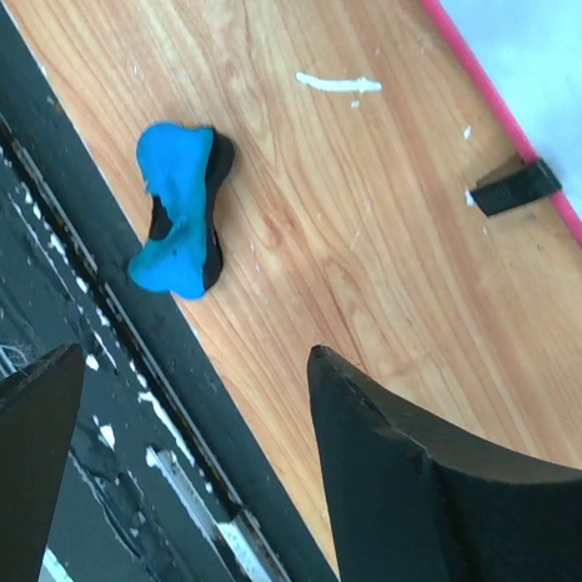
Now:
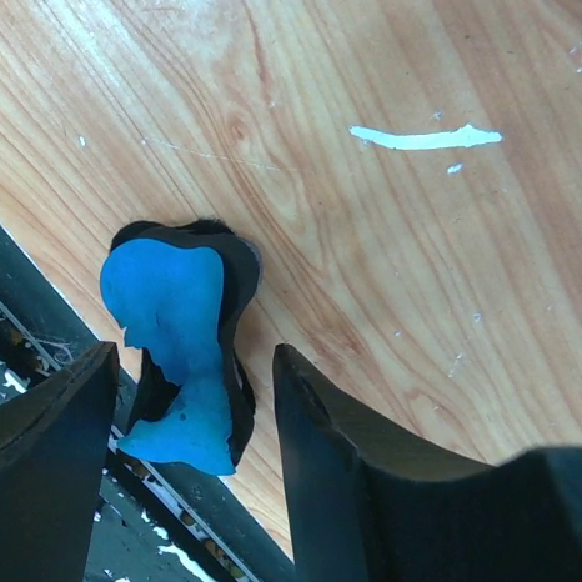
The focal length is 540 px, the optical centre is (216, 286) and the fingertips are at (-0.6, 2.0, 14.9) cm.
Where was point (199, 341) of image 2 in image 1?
[192, 190]
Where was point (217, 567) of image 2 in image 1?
[181, 424]
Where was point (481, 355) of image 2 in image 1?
[371, 233]
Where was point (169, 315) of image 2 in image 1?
[175, 175]
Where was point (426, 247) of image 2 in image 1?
[337, 154]
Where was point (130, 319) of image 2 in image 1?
[152, 174]
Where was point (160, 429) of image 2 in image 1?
[158, 261]
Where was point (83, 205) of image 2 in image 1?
[128, 112]
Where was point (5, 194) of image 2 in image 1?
[79, 101]
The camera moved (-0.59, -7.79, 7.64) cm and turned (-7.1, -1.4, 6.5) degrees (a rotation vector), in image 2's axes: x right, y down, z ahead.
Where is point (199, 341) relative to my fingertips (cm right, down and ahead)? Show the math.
In image 1: (192, 190)
Lens distortion: small
Without the rotation = (192, 190) rotated by (7.1, 1.4, -6.5) degrees = (190, 122)
Disparity in y = 122 − 341 = -219 px
Pixels from centre = 122 − 286 = -164 px
Depth = (focal length × move down − pixels from centre × move ahead) / disparity = (540 × (-7.79) − (-164) × 7.64) / (-219) = (-4206.6 − (-1252.96)) / (-219) = -2953.64 / (-219) = 13.5 cm
Right of the camera = (x − centre x) × depth / focal length = (199 − 216) × 13.5 / 540 = -0.4 cm
Down from the camera = (y − centre y) × depth / focal length = (341 − 286) × 13.5 / 540 = 1.4 cm
From the fingertips = (right, down, depth) − fingertips = (-0.4, 1.4, 13.5) − (-0.6, 2.0, 14.9) = (0.2, -0.6, -1.4) cm
Is that point where the fingertips would close? maybe
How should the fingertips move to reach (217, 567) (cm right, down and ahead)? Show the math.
In image 1: (181, 424)
Lens distortion: small
Without the rotation = (181, 424) rotated by (7.1, 1.4, -6.5) degrees = (207, 357)
Disparity in y = 357 − 567 = -210 px
Pixels from centre = 357 − 286 = 71 px
Depth = (focal length × move down − pixels from centre × move ahead) / disparity = (540 × (-7.79) − 71 × 7.64) / (-210) = (-4206.6 − 542.44) / (-210) = -4749.04 / (-210) = 22.6 cm
Right of the camera ≈ 0.1 cm
Down from the camera ≈ 11.9 cm
From the fingertips = (right, down, depth) − fingertips = (0.1, 11.9, 22.6) − (-0.6, 2.0, 14.9) = (0.7, 9.9, 7.7) cm
Is that point where the fingertips would close? no
